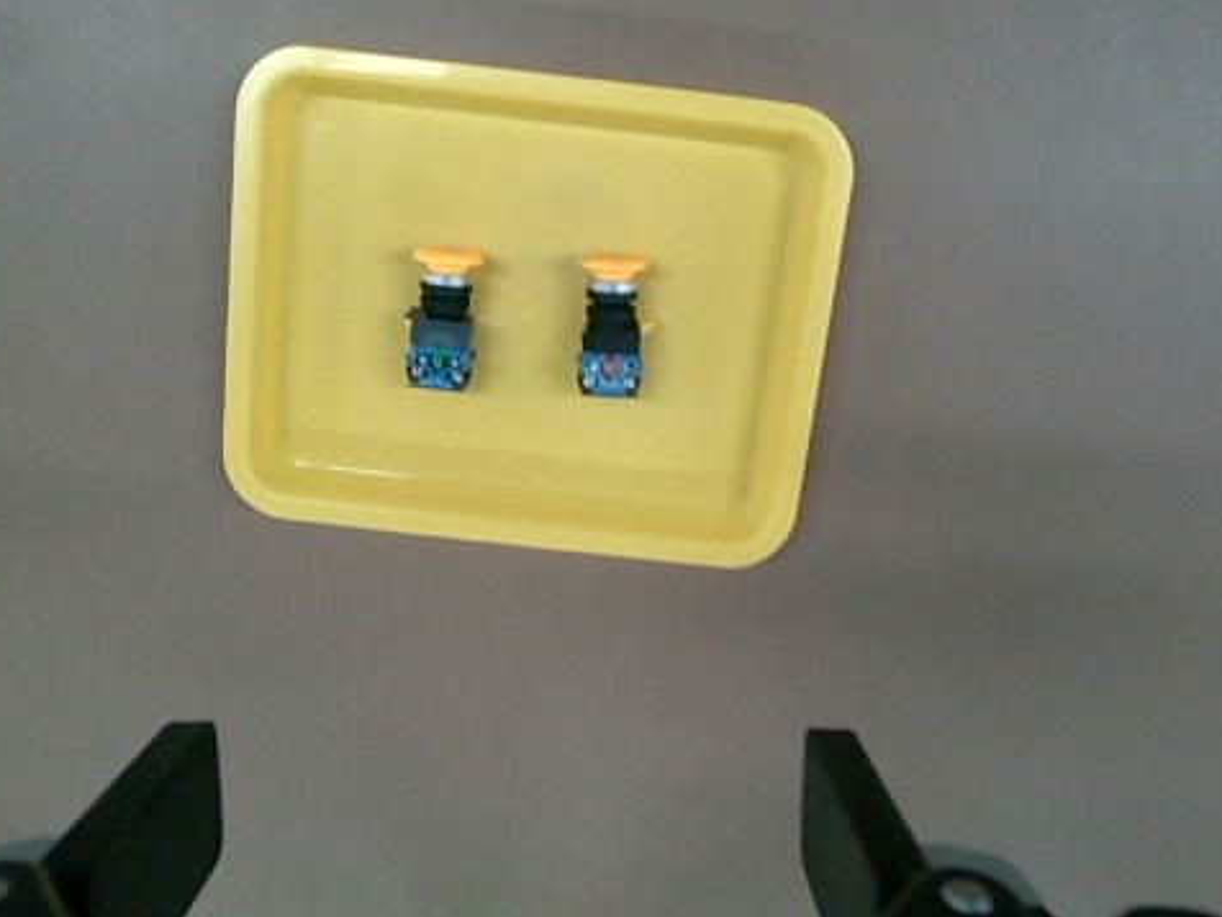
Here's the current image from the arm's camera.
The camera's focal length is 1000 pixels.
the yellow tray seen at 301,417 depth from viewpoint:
23.4 inches
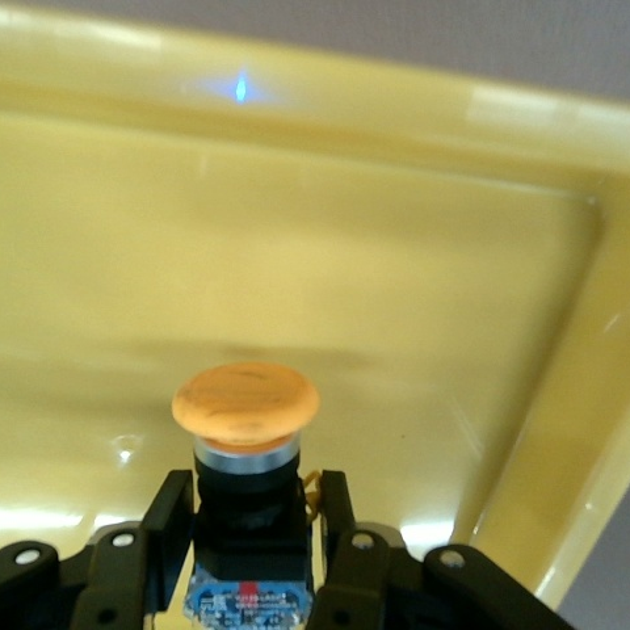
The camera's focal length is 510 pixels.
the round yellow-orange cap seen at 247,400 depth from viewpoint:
5.6 inches
